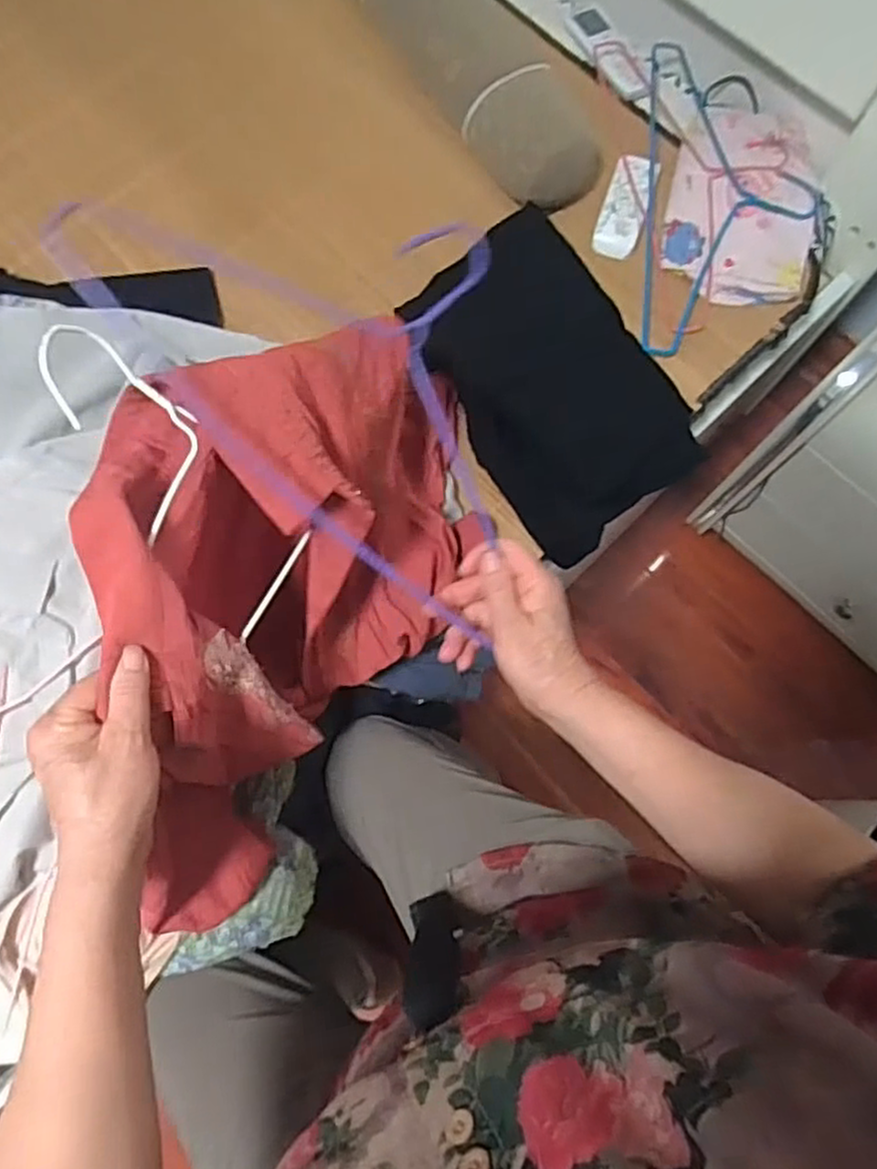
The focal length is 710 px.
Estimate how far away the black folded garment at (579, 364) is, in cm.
79.5
